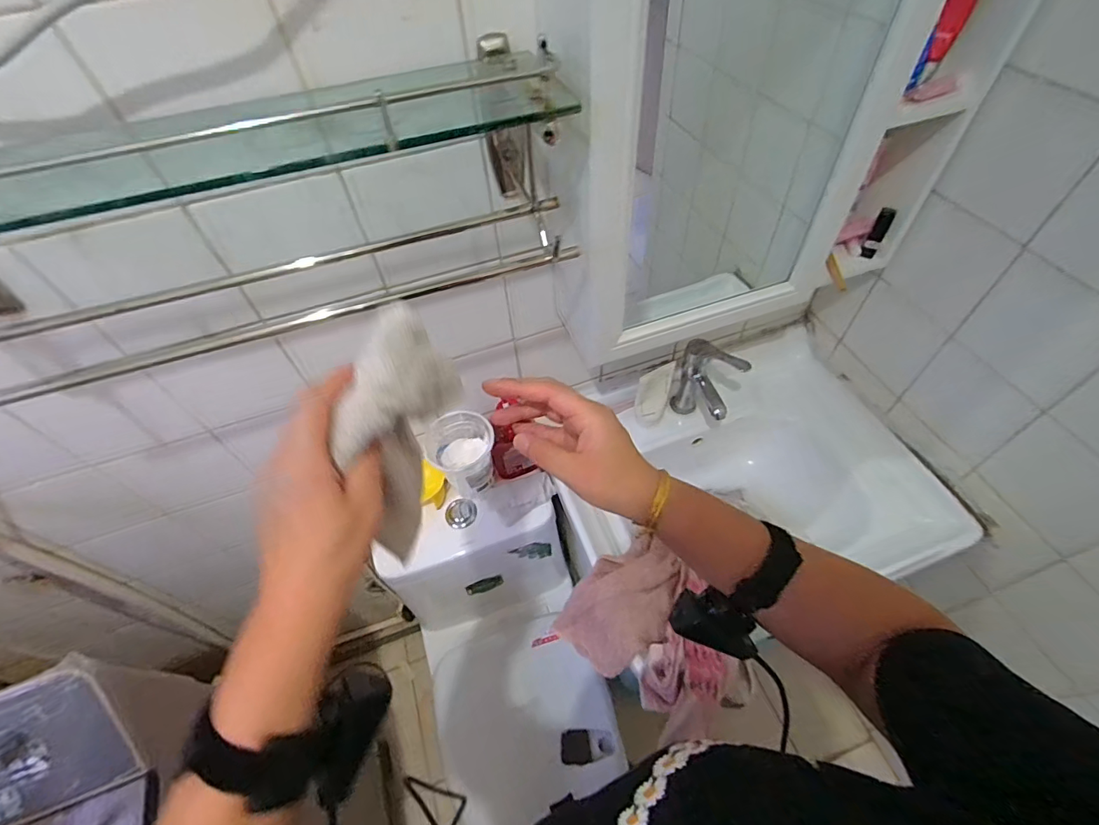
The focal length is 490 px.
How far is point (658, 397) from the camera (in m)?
0.90
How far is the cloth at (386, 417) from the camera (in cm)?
33.6
